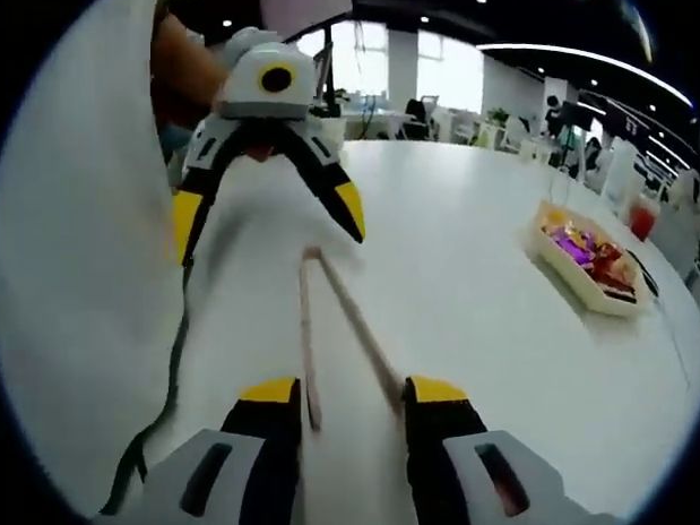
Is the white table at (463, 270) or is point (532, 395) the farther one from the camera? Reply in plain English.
The white table at (463, 270) is the more distant one.
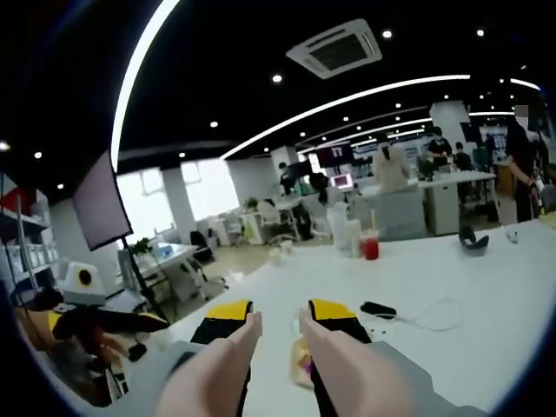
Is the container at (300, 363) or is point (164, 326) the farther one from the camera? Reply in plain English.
The container at (300, 363) is the more distant one.
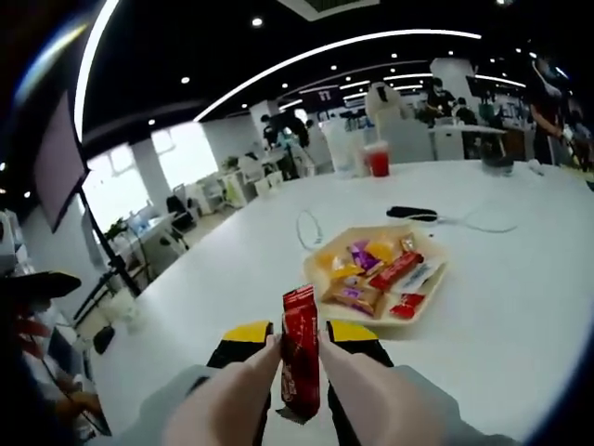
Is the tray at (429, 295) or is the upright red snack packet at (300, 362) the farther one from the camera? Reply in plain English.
The tray is the more distant one.
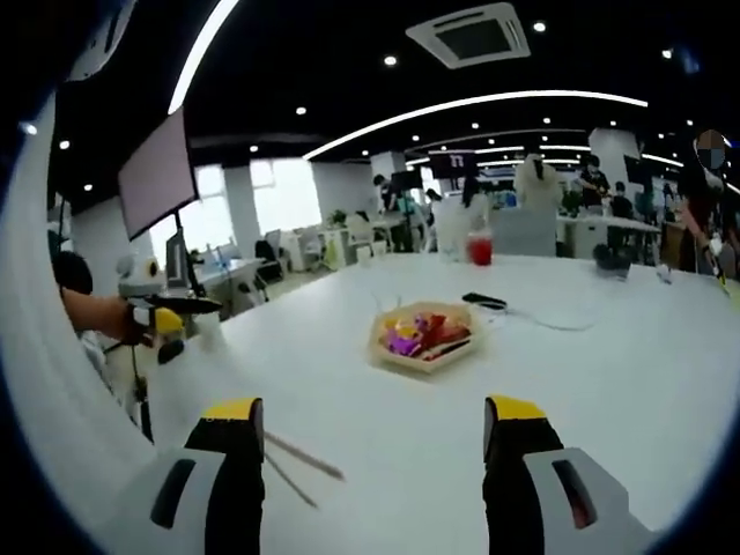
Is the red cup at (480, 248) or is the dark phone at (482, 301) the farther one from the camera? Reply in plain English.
The red cup is the more distant one.
